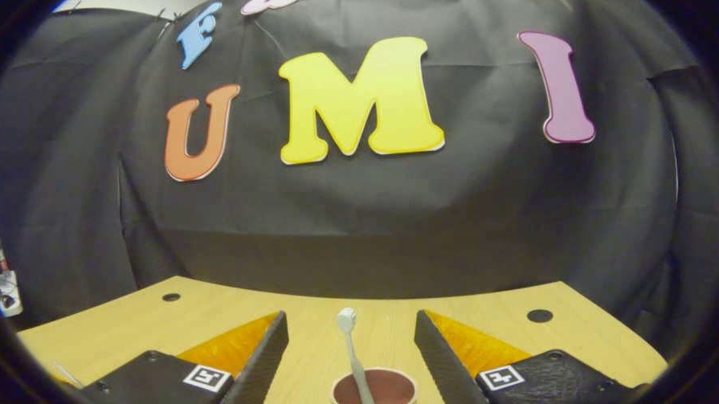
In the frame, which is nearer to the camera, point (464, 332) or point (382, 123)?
point (464, 332)

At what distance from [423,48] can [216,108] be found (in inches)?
23.19

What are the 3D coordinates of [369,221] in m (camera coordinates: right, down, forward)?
(0.021, 0.043, 0.513)

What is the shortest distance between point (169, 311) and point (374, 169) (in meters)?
0.622

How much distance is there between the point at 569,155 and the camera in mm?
394

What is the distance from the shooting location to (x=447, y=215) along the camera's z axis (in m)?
0.481

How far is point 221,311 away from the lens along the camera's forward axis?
485mm

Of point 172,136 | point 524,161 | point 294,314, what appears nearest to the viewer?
point 524,161

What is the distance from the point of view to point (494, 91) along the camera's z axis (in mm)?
435

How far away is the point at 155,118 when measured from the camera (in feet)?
2.225

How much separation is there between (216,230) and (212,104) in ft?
1.389

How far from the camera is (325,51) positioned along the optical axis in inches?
21.51

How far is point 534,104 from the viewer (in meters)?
0.399

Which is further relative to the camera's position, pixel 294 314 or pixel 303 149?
pixel 303 149

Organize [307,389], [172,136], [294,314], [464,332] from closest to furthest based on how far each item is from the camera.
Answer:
[464,332], [307,389], [294,314], [172,136]

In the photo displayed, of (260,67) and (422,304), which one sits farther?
(260,67)

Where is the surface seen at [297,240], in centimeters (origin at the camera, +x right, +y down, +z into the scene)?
(-13.3, 9.4, 54.2)

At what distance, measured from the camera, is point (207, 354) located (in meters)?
0.080

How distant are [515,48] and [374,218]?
21.65 inches

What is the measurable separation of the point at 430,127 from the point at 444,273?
34.2cm

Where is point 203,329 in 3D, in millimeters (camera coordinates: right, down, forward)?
(-318, 296, 395)

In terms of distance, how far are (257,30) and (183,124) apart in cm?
42.4

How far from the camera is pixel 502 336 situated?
0.331m
